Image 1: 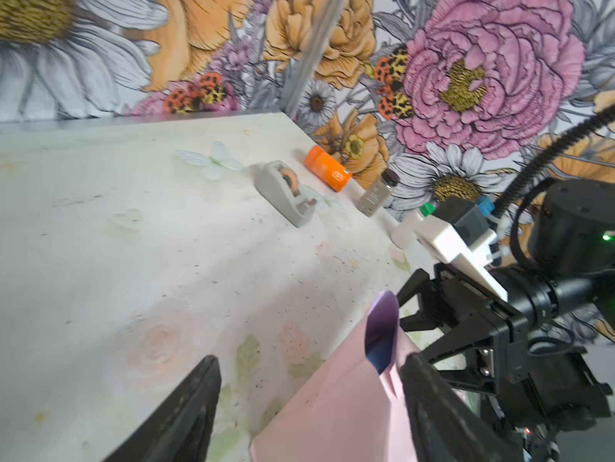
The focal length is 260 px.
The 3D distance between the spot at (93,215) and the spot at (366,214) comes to 499 millimetres.
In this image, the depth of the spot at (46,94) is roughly 366 millimetres.
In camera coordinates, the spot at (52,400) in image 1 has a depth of 218 millimetres.
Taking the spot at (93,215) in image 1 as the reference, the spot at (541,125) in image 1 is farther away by 196 millimetres.
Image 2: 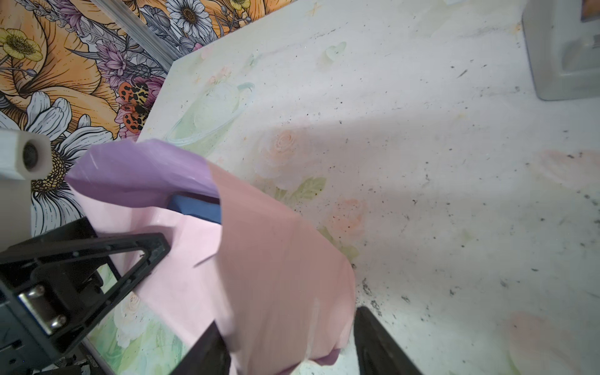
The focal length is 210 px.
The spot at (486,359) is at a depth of 150 millimetres.
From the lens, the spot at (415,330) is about 174 millimetres away.
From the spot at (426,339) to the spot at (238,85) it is 483 millimetres.
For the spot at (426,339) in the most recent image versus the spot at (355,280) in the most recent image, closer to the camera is the spot at (426,339) in the most recent image.
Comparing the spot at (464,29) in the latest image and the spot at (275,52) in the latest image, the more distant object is the spot at (275,52) in the latest image.
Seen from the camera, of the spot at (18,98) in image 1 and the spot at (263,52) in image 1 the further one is the spot at (263,52) in image 1.
